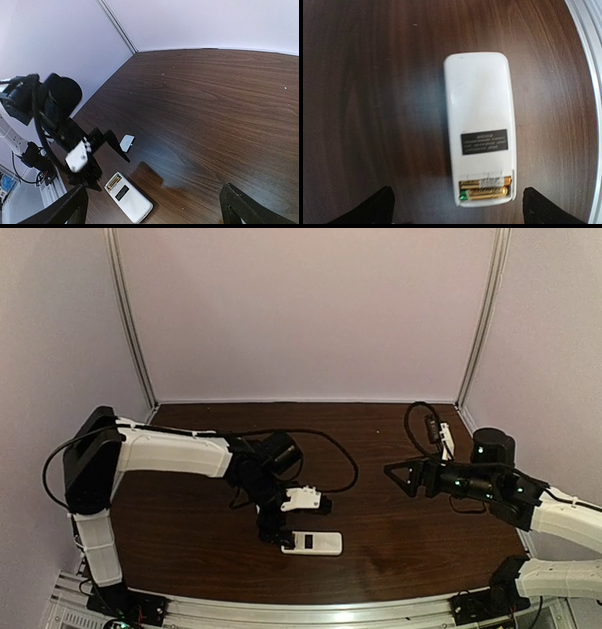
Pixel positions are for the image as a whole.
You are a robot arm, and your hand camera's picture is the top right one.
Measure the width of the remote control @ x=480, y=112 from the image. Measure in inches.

2.0 inches.

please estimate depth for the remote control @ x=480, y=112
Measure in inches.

4.4 inches.

